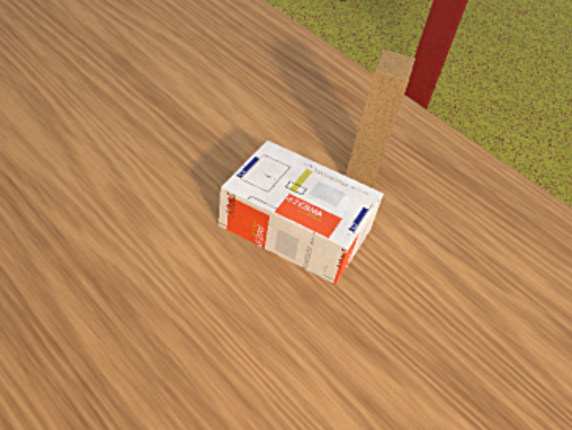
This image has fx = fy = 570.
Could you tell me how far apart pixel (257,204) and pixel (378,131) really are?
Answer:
~185 millimeters
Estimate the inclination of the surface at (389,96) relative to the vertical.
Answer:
~0°
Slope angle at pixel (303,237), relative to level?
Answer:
~89°
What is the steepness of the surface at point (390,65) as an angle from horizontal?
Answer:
~0°
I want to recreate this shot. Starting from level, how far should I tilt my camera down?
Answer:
~44°
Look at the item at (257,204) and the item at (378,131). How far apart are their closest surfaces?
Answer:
~63 millimeters
